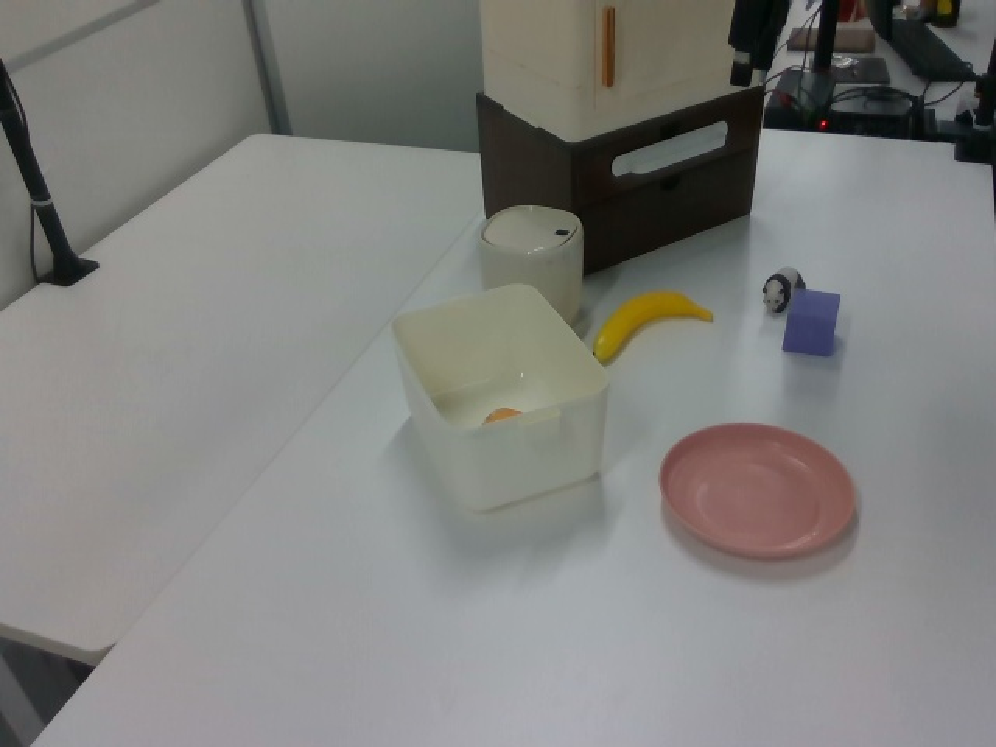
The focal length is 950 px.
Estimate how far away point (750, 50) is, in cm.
100.6
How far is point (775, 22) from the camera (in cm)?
106.4
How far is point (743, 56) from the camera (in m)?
1.011
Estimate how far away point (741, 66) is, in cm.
101.6
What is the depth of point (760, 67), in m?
1.104
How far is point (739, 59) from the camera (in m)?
1.018
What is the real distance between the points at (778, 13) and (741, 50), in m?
0.088
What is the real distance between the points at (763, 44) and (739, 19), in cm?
12.3
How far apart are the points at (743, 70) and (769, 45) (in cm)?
10.0
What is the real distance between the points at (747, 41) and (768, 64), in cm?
12.6
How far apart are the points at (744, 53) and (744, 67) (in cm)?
1.5
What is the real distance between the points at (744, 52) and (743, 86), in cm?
3.9
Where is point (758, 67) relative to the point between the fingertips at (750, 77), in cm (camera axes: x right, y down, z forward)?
1.8, -2.1, 3.3
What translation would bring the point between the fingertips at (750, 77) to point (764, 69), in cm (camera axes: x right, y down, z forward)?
2.4, -1.9, 3.1
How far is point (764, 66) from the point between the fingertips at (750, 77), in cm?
4.3
